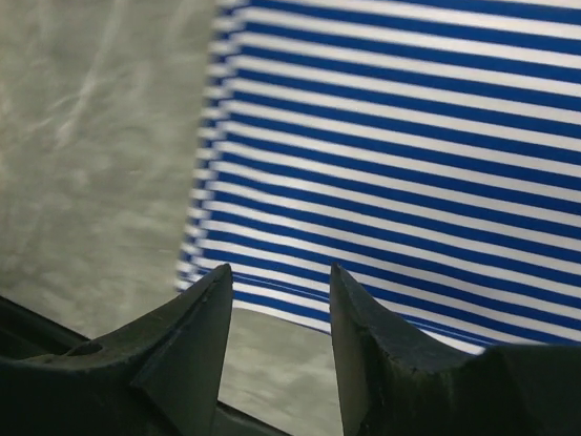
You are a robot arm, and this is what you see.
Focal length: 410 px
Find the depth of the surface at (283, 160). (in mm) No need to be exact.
194
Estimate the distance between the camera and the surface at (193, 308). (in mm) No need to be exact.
101
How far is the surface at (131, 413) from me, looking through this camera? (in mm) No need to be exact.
60
